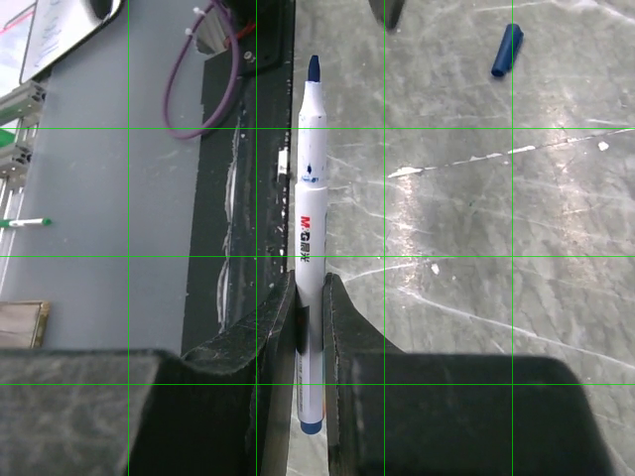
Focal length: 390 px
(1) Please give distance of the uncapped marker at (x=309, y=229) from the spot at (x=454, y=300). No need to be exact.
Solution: around 8 inches
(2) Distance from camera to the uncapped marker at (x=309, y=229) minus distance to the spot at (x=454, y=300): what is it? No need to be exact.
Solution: around -7 inches
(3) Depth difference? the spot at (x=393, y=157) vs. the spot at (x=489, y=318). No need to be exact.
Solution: around 3 inches
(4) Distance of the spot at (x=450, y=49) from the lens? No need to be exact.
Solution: around 13 inches
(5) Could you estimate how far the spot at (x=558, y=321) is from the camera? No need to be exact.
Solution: around 10 inches
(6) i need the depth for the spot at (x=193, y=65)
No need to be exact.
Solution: around 20 inches
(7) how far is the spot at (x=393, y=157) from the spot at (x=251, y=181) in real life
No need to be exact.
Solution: around 6 inches
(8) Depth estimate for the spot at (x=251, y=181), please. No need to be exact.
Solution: around 16 inches
